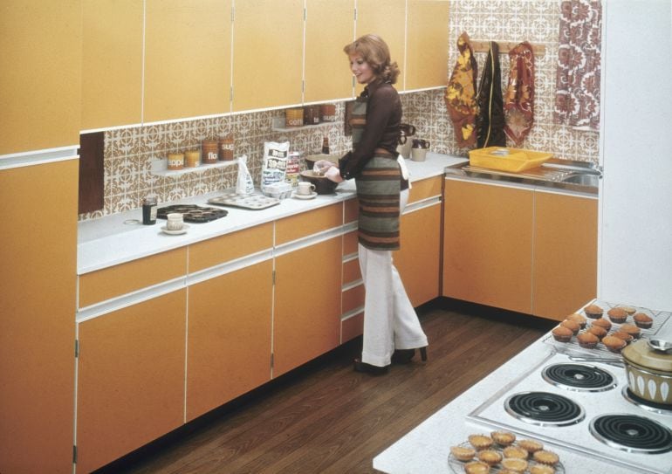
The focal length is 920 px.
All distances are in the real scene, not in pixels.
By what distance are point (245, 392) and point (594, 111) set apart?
2.73 meters

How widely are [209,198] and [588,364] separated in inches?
96.2

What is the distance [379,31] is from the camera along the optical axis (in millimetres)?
5270

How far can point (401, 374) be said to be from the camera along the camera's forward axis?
4.79 meters

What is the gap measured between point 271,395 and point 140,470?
910 millimetres

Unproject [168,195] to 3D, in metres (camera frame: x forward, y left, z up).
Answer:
(4.51, 0.81, 0.20)

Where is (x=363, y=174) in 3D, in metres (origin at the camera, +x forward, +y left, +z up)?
(4.56, -0.14, 0.31)

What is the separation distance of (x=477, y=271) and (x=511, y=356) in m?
0.77

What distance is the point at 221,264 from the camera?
158 inches

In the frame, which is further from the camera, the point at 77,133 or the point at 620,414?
the point at 77,133

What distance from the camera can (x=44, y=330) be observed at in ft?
10.5

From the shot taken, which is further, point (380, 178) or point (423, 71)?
point (423, 71)

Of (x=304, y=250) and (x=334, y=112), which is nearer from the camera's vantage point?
(x=304, y=250)

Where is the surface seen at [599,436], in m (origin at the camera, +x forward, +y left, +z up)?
(2.19, -0.62, -0.47)

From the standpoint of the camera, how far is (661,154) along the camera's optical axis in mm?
3078

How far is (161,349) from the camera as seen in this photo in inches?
147

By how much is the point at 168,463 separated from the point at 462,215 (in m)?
2.58

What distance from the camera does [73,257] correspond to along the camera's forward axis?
3.26 m

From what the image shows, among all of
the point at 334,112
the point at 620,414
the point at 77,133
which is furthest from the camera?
the point at 334,112

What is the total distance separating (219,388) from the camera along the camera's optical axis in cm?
411

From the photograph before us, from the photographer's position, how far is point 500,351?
17.0ft

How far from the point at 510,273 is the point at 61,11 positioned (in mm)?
3325

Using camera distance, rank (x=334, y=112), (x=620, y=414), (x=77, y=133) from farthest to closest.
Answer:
(x=334, y=112), (x=77, y=133), (x=620, y=414)
